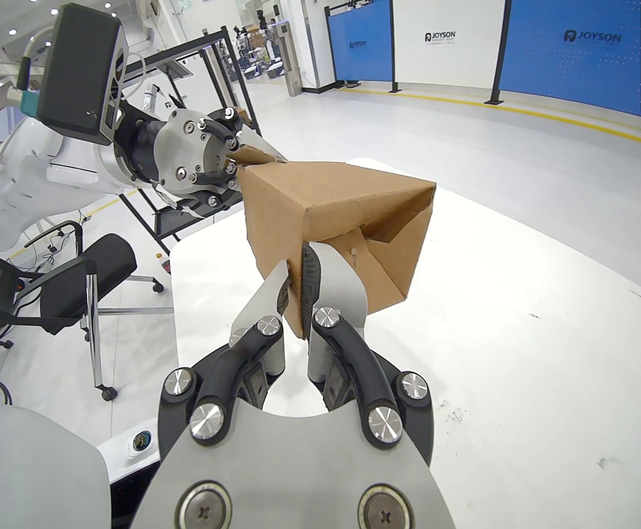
Could you estimate how far point (195, 45) is from the camera, in m? Format: JSON

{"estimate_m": 1.03}

Looking at this photo, what's the depth of point (391, 146), in m? Format: JSON

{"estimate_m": 1.98}

Please tell me the depth of point (546, 227) as seen from the camera. I need it in m. Format: JSON

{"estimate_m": 1.07}

Let me know the depth of point (218, 404). I need it in m. Format: JSON

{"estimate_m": 0.06}

More than 6 meters between the camera and point (312, 76)? Format: JSON

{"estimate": false}

